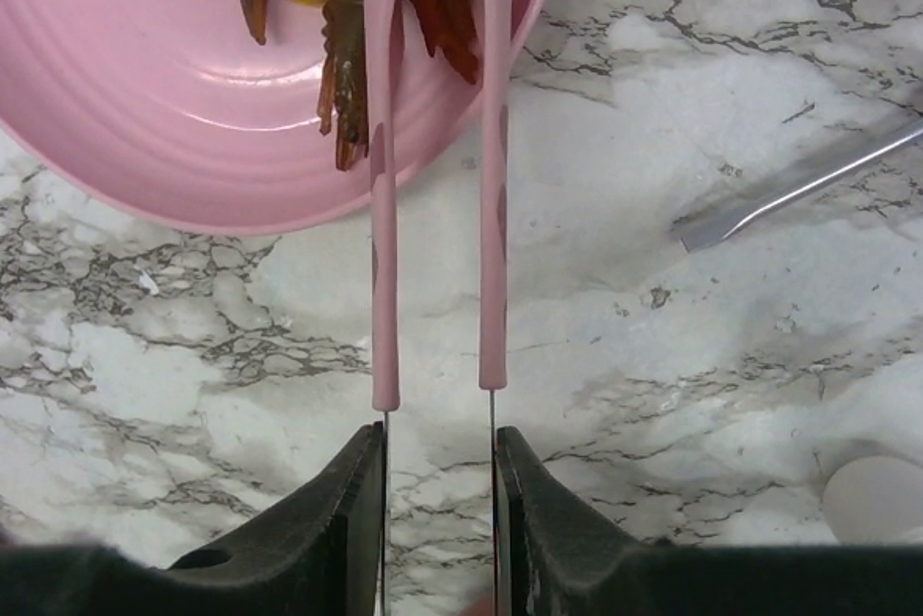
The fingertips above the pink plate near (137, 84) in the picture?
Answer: no
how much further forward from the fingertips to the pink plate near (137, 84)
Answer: approximately 11.6 centimetres
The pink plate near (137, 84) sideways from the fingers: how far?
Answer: left: 10.2 centimetres
